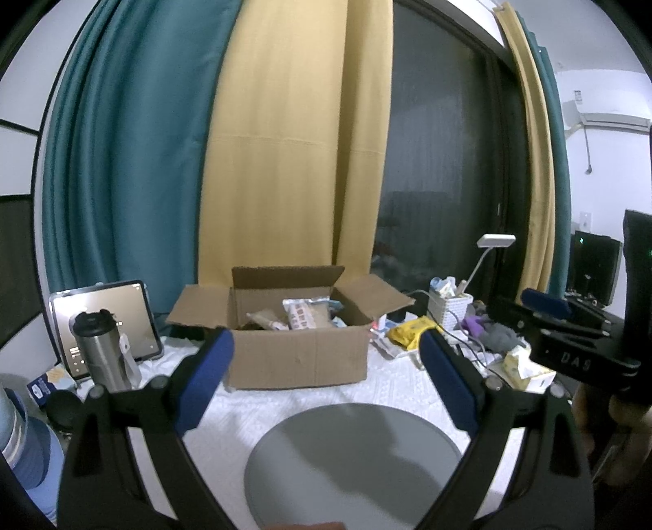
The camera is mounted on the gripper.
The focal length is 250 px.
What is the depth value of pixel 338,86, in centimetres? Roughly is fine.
~51 cm
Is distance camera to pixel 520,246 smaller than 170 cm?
Yes
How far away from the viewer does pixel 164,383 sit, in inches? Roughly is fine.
~3 in
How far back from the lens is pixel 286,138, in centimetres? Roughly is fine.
~51 cm
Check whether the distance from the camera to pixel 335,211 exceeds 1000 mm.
No
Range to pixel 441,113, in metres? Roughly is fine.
~0.76 m
